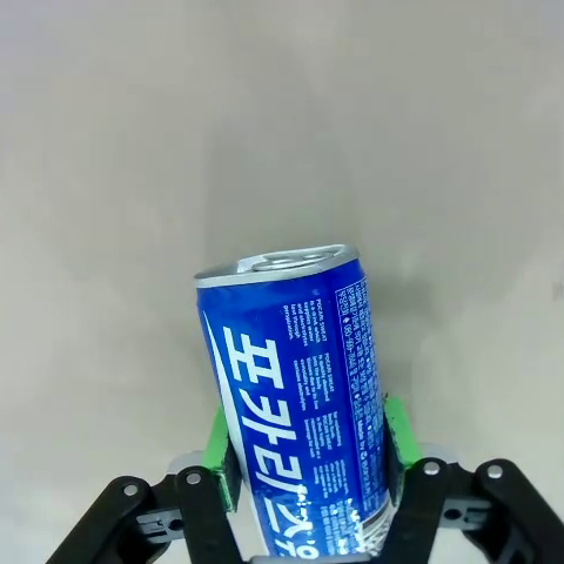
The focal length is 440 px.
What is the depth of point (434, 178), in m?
0.160
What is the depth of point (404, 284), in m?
0.168
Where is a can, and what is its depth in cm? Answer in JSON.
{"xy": [287, 314], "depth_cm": 10.1}
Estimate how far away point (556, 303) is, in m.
0.169
